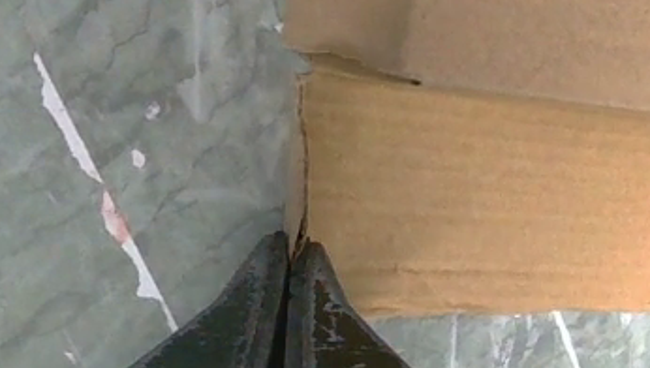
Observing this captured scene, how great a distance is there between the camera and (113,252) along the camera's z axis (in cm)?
15.1

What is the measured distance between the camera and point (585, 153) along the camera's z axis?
0.140 meters

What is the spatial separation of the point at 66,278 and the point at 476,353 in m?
0.092

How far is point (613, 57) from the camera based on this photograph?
0.389ft

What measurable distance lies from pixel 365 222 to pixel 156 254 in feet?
0.147

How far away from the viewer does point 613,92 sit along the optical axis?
0.120 metres

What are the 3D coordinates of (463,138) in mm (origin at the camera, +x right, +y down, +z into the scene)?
(22, -7, 130)

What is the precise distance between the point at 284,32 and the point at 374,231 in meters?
0.044

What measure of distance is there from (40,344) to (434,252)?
2.92 inches

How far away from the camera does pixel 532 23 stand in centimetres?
11.2

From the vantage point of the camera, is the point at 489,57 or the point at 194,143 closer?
the point at 489,57

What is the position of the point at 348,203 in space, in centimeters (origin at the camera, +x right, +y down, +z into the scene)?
(0.4, 0.3, 13.0)

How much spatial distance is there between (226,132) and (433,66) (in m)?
0.056

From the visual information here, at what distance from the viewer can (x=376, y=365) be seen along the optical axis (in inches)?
3.48

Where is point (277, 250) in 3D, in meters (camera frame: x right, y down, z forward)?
(-0.008, 0.011, 0.136)

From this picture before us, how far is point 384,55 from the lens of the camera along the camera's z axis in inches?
4.38

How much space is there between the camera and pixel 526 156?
13.5 cm

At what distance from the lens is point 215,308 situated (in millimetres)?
108
